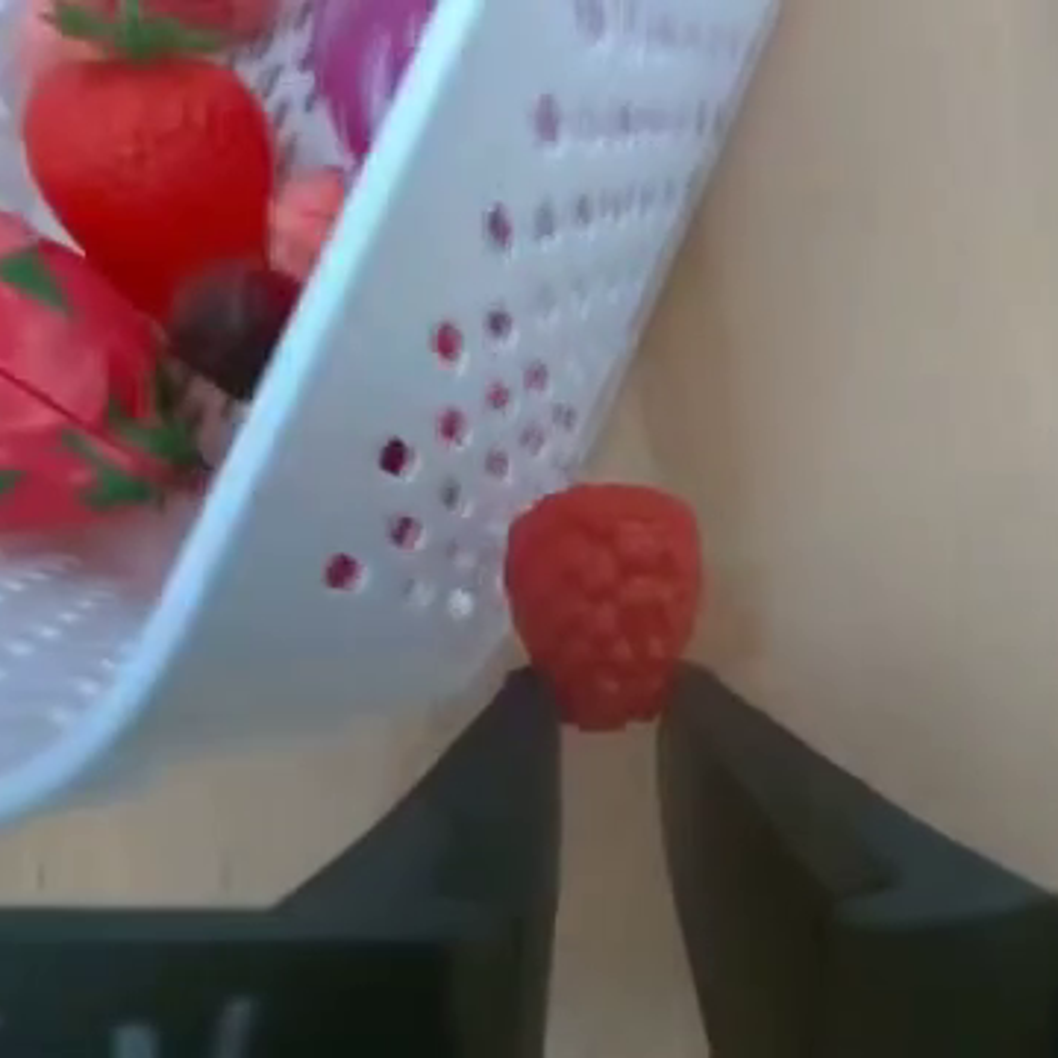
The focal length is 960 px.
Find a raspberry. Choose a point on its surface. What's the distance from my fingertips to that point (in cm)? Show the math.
Where the fingertips would meet: pixel (616, 698), depth ≈ 10.9 cm
Raspberry: pixel (603, 601), depth ≈ 9.8 cm
Forward = object depth − fingertip depth = 9.8 − 10.9 = -1.1 cm
Right of the fingertips ≈ -0.2 cm
Down from the fingertips ≈ -1.2 cm
Distance = √(forward² + right² + down²) = √((-1.1)² + (-0.2)² + (-1.2)²) = 1.6 cm
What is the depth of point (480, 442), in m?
0.10
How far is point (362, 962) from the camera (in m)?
0.03
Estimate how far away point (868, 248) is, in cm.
14.0
